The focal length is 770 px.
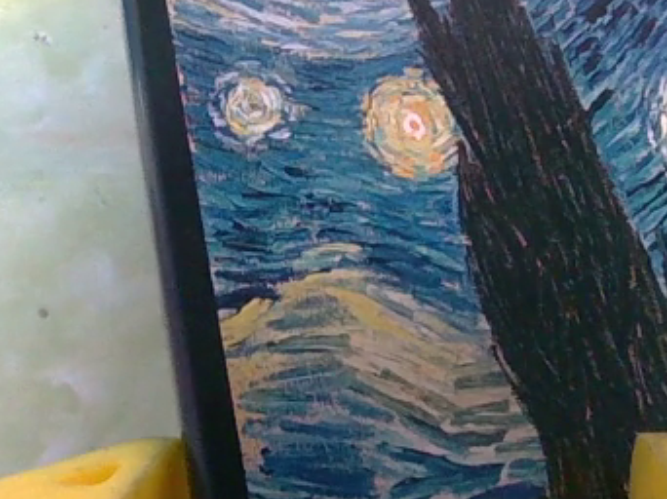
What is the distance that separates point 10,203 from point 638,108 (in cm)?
13.4

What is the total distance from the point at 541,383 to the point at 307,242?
0.03 metres

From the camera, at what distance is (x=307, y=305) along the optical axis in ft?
0.30

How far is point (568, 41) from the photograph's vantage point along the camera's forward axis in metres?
0.11

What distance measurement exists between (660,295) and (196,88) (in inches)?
2.58

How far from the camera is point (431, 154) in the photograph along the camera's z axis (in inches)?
3.89

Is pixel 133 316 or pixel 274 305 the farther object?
pixel 133 316

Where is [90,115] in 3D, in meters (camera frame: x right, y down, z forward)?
(-0.057, -0.032, 0.183)

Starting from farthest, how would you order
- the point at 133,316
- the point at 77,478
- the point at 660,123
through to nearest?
1. the point at 133,316
2. the point at 660,123
3. the point at 77,478

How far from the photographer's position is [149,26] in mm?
98

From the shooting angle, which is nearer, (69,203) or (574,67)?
(574,67)

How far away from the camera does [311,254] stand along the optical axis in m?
0.09

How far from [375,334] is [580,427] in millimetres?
27

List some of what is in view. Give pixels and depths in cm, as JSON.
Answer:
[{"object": "tin box", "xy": [652, 112], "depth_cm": 10.6}]

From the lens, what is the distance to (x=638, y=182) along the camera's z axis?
10.3 cm

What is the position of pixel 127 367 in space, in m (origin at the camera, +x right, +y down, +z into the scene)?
(-0.044, 0.025, 0.170)

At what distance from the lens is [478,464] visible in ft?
0.29

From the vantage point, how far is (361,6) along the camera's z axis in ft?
0.34
